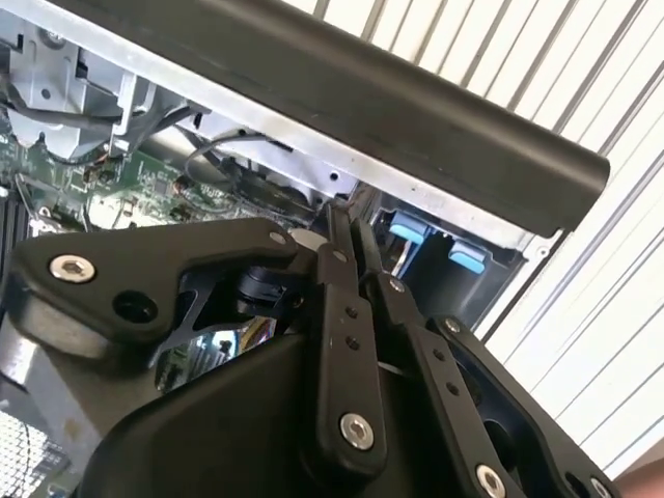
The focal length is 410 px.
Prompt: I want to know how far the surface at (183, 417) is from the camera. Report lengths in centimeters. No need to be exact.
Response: approximately 6 cm

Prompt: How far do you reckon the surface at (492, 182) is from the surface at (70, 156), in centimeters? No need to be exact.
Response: approximately 26 cm

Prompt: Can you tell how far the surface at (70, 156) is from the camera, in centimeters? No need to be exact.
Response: approximately 27 cm

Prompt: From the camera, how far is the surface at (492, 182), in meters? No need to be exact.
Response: approximately 0.17 m

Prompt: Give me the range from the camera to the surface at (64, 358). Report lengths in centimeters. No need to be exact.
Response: approximately 6 cm

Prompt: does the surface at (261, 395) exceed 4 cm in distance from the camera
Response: yes

